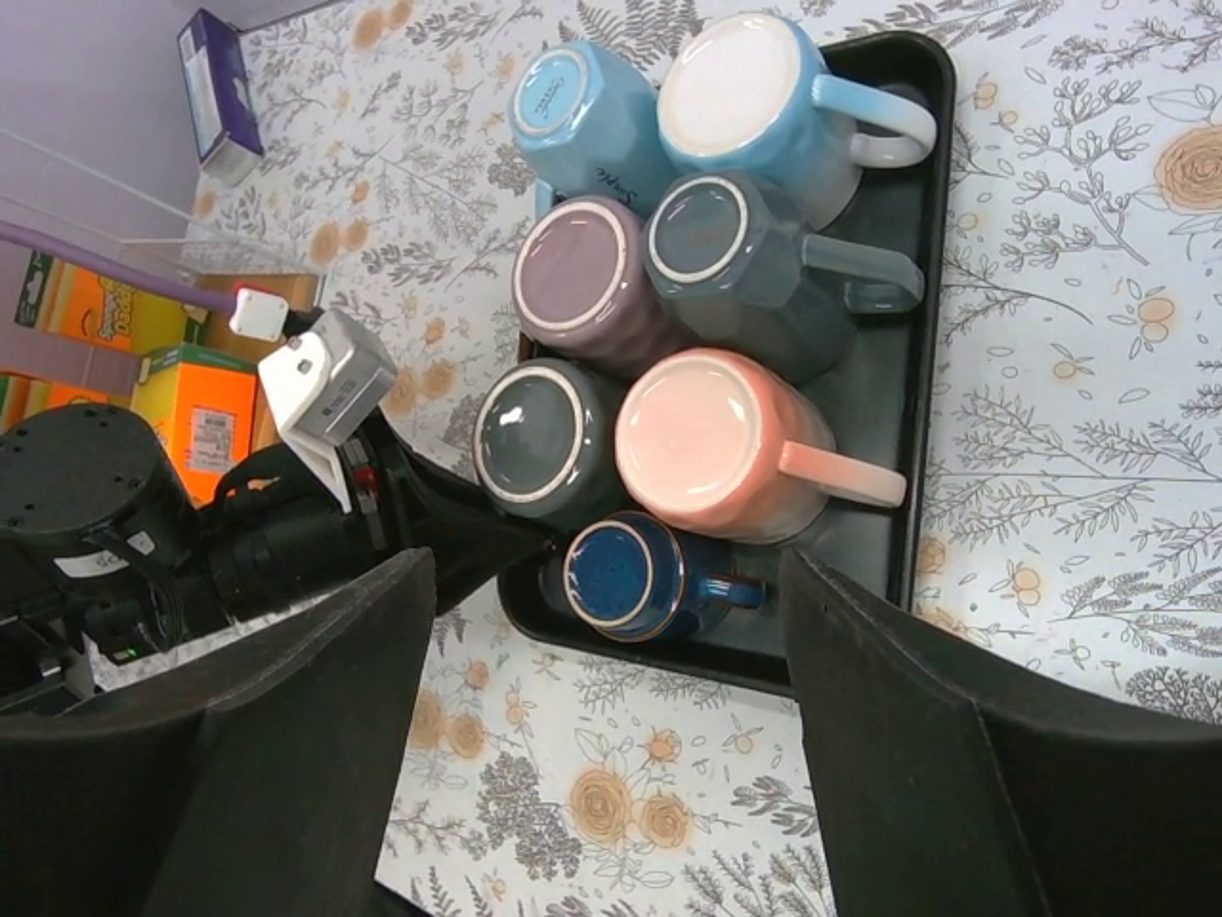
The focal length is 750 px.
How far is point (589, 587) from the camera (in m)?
0.361
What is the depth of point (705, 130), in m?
0.354
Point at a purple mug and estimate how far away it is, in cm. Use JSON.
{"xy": [587, 304], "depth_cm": 37.9}
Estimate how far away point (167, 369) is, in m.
0.598
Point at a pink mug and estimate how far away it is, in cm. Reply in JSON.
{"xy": [722, 449], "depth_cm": 32.5}
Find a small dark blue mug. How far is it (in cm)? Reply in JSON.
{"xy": [642, 581], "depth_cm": 34.6}
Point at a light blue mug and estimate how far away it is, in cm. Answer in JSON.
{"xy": [753, 100], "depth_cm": 34.4}
